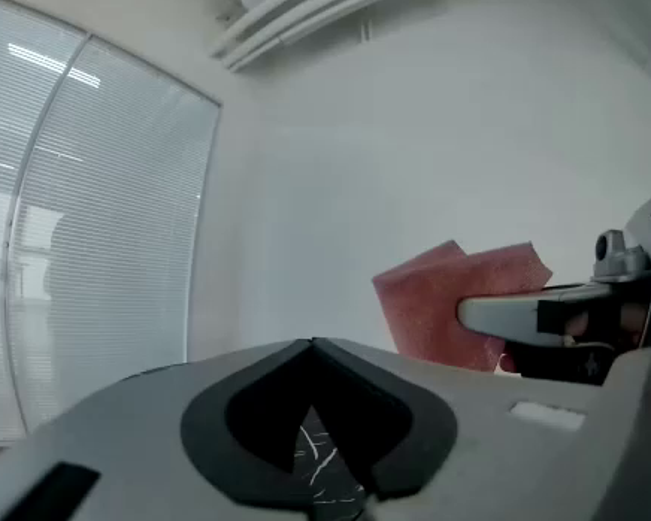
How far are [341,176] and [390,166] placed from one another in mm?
277

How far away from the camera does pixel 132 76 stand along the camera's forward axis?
830 millimetres

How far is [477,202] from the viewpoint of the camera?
795mm

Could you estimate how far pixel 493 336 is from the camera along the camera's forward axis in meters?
0.136

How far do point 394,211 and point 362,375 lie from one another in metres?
0.994

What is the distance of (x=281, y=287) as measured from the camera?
134.0 cm

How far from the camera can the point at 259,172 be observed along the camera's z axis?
1557mm

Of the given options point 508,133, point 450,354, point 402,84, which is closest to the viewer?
point 450,354

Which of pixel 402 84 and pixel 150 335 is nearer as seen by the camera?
pixel 402 84

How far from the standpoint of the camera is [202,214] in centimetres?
141.4

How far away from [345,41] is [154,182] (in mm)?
1689

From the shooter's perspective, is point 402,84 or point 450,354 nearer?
point 450,354

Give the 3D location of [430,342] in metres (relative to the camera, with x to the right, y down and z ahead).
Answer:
(0.085, 0.068, 0.174)

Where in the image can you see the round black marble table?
[315,469]

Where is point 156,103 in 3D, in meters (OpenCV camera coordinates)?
(-1.108, -0.991, 1.014)

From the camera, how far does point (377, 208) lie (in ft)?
3.410

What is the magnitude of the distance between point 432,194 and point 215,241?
1405mm

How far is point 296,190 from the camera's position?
133.5cm
